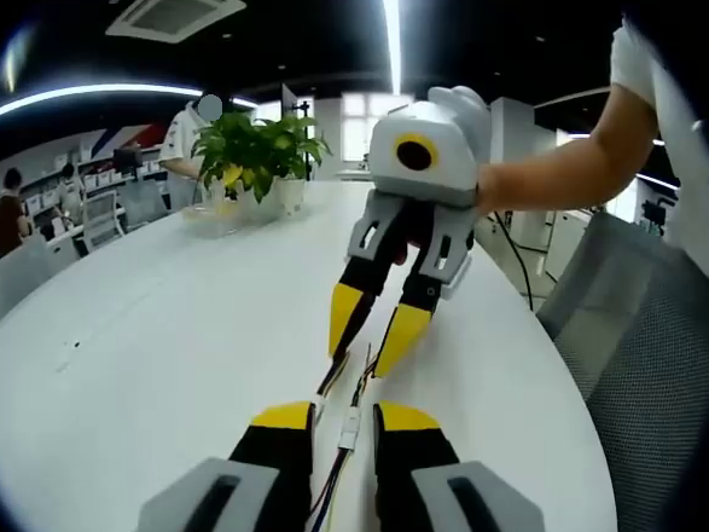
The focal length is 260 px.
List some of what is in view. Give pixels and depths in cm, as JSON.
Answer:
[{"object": "white connector", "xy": [350, 427], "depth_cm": 15.1}, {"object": "pot", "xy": [284, 195], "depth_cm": 63.2}, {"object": "white table", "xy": [146, 346], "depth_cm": 20.1}, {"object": "green plant", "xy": [254, 144], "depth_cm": 54.5}]

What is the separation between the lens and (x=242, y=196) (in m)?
0.590

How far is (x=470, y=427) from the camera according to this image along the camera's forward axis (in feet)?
0.475

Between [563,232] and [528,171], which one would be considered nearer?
[528,171]

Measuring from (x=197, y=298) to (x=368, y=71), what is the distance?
5020mm

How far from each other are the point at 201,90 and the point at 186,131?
3.793 meters

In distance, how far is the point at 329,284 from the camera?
1.121 feet

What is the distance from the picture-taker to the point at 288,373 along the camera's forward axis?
0.643 feet

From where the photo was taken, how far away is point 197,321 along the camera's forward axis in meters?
0.253

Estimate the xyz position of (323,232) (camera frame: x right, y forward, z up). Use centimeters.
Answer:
(-7.0, 56.6, 7.5)

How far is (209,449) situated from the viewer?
4.70 inches

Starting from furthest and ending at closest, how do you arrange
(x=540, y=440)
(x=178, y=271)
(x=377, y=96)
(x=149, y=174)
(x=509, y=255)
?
(x=377, y=96), (x=149, y=174), (x=509, y=255), (x=178, y=271), (x=540, y=440)

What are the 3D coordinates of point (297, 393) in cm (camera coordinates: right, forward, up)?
(-4.4, 17.7, -9.8)

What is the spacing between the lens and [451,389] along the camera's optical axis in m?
0.180

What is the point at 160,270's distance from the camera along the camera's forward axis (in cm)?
38.5

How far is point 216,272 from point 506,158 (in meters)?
5.185

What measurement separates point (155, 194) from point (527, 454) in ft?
10.167

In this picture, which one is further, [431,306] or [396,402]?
[396,402]
